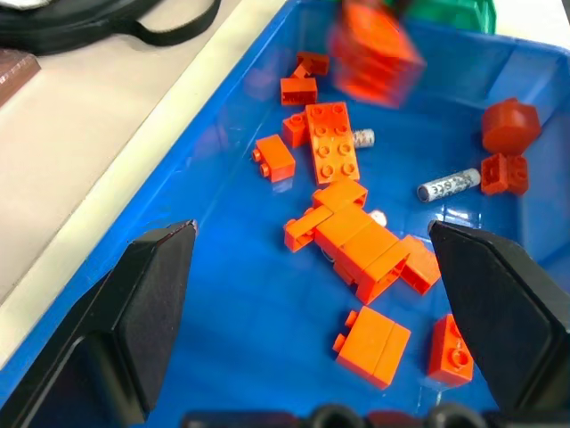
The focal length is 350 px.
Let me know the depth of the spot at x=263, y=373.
Roughly 6.8 in from the viewpoint.
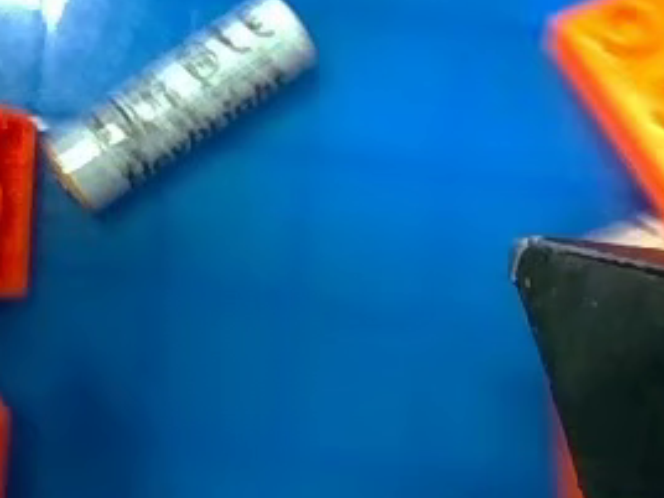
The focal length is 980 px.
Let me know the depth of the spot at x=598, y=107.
Roughly 6.3 in from the viewpoint.
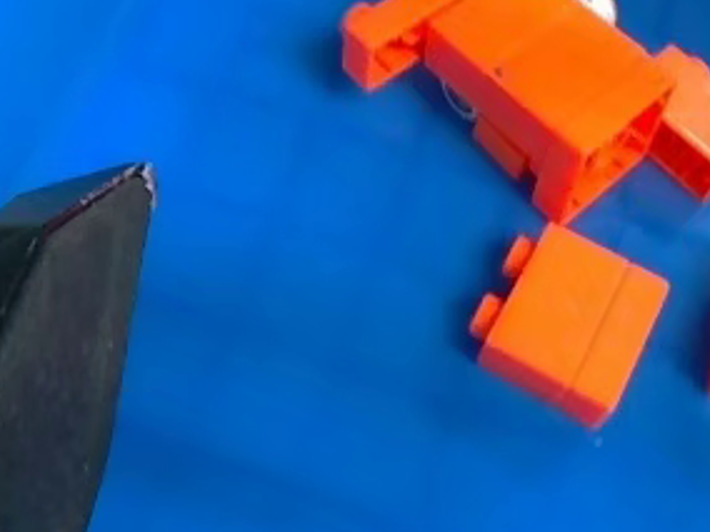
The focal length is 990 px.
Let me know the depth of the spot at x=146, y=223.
Roughly 3.8 in from the viewpoint.
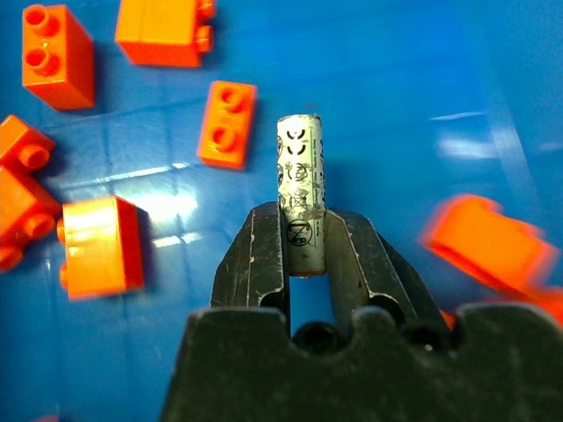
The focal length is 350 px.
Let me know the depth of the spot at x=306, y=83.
Roughly 5.3 in from the viewpoint.
